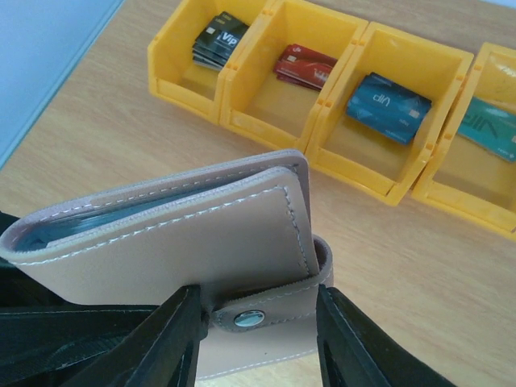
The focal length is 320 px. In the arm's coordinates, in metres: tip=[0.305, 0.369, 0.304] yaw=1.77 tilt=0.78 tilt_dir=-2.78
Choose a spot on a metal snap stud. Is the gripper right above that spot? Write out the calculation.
Metal snap stud: pixel (247, 318)
Spot straight below the gripper: (257, 303)
Error right in the picture ≈ -0.004 m
Error up in the picture ≈ -0.004 m
Picture right, in the arm's axes = (cos(yaw), sin(yaw)) = (cos(1.77), sin(1.77)) = (-0.198, 0.980)
Picture up, in the arm's axes = (-sin(yaw), cos(yaw)) = (-0.980, -0.198)
Move = error right × picture right + error up × picture up = -0.004 × (-0.198, 0.980) + (-0.004) × (-0.980, -0.198) = (0.005, -0.003) m
Goal = tip + move = (0.305, 0.369) + (0.005, -0.003) = (0.310, 0.366) m
Distance to move = √(0.005² + (-0.003)²) = 0.006 m
Lined up (within 0.02 m)? 0.006 < 0.02, so yes
